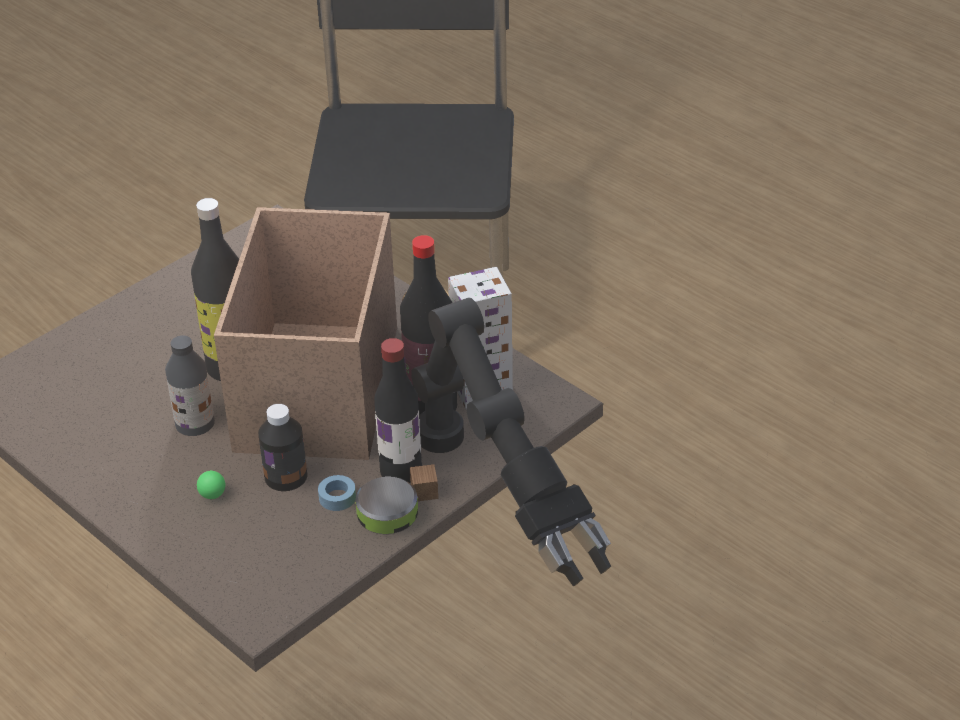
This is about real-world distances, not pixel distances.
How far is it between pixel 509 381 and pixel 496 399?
339mm

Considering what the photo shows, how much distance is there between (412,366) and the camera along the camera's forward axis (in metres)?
2.510

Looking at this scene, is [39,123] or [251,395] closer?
[251,395]

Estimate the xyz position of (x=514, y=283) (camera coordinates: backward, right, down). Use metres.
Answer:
(-4.247, 0.084, -0.185)

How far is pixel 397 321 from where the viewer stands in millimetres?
2751

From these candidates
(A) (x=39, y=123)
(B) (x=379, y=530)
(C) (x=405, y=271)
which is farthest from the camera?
(A) (x=39, y=123)

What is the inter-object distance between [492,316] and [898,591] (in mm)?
1372

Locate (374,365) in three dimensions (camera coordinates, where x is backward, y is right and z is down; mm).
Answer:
(-2521, -152, 8)

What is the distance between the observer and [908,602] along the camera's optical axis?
3.446m

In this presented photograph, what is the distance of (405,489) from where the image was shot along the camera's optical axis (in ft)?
7.924

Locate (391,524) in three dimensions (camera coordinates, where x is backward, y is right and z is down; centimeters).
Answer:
(-238.3, -12.0, 22.4)

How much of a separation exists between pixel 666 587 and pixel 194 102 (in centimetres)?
217.9

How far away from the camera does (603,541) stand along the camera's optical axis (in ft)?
7.274

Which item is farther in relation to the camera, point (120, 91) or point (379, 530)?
point (120, 91)

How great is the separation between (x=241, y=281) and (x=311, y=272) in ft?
0.627

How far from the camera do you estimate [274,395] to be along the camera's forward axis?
2449 millimetres

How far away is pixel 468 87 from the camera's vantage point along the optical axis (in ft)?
16.187

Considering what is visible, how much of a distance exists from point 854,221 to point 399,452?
7.521ft

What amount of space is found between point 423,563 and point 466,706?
375 millimetres

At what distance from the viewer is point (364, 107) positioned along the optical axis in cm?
400.9

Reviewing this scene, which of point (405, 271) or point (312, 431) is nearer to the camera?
point (312, 431)

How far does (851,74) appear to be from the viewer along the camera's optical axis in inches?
194.64

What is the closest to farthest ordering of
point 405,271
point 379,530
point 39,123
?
point 379,530, point 405,271, point 39,123
